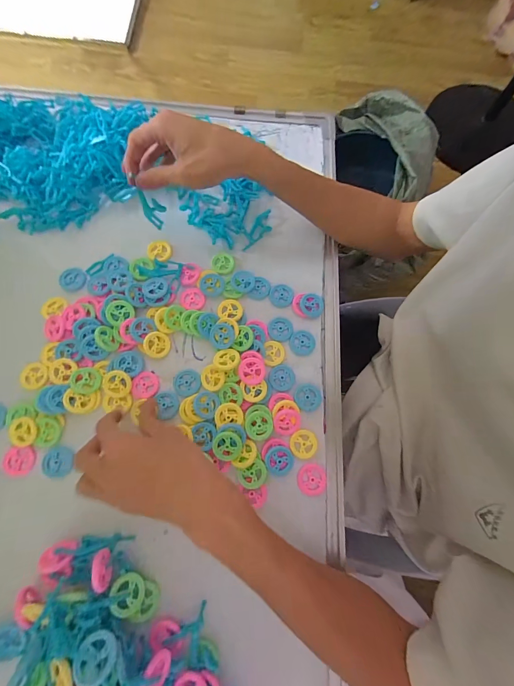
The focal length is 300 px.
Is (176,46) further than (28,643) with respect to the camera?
Yes

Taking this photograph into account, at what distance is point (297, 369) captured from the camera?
0.35 meters

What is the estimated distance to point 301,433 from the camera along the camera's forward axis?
1.073 ft

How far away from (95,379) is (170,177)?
225 mm

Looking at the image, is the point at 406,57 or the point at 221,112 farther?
the point at 406,57

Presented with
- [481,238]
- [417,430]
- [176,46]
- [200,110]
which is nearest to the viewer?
[481,238]

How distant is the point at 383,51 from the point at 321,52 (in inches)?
10.85

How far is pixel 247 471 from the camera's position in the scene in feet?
1.01

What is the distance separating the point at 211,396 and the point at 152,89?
1.36 m

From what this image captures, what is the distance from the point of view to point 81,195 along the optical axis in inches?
15.04

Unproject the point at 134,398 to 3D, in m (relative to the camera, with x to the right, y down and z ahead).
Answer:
(-0.133, 0.060, 0.326)

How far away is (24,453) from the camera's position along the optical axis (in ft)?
1.01

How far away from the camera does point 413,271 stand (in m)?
0.76

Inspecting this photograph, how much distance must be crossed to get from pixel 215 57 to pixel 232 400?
56.94 inches

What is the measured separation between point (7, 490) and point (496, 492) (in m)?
0.45

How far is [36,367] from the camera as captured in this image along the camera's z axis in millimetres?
335

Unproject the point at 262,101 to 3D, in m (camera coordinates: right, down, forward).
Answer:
(0.021, -0.931, 1.163)

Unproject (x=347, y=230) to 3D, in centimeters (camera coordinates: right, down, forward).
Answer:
(10.7, -13.3, 35.7)

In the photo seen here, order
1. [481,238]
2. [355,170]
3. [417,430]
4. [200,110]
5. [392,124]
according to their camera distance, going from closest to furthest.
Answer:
[481,238]
[417,430]
[200,110]
[392,124]
[355,170]

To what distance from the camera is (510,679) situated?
178 millimetres

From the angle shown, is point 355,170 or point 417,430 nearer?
point 417,430

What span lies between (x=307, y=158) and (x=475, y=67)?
1.39m

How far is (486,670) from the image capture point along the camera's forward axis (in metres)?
0.19
